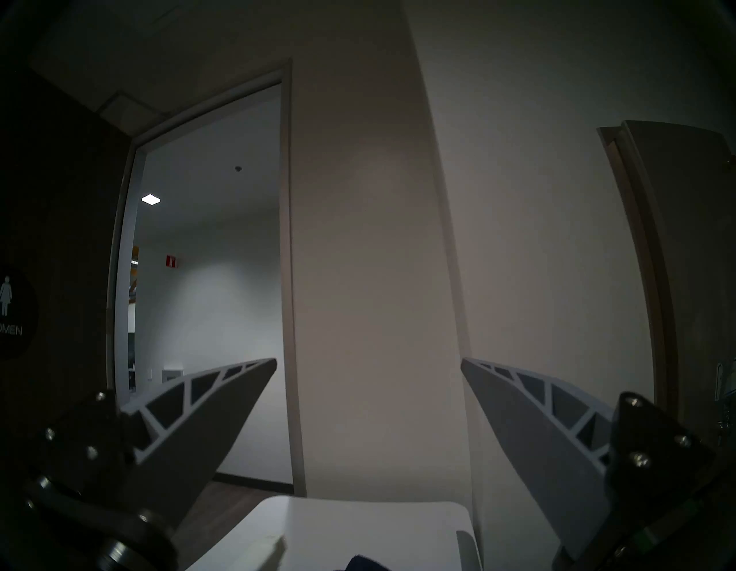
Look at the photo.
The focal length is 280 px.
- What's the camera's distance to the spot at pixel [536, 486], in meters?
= 0.07
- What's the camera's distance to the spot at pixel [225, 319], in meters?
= 2.71
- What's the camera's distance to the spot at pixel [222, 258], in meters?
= 2.81
